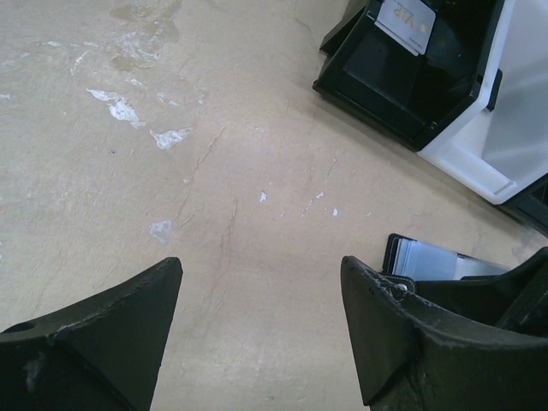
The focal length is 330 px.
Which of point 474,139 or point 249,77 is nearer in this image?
point 249,77

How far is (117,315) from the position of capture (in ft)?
0.286

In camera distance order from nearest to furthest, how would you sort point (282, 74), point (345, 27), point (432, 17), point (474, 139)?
point (345, 27) < point (282, 74) < point (432, 17) < point (474, 139)

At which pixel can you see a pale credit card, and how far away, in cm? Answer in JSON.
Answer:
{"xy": [406, 21], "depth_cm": 33.9}

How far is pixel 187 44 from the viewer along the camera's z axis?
0.261m

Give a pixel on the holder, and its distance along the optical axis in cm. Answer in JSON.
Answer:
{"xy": [440, 261], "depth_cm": 33.8}

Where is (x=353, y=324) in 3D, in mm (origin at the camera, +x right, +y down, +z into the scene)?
(29, 45, 127)

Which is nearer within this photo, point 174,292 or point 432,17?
point 174,292

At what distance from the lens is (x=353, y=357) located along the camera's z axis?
0.308 m

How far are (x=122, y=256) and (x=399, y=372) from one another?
21.1cm

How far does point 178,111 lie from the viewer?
0.841 ft

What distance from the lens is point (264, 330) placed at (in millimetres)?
276

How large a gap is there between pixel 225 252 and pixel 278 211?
0.056 meters

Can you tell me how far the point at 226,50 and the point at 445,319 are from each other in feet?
0.863

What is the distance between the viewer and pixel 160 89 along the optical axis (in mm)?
252

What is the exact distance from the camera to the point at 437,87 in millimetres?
308

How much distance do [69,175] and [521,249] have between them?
48.6 centimetres

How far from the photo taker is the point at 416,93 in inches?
13.08

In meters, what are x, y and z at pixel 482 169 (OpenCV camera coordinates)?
(0.199, -0.038, 0.322)
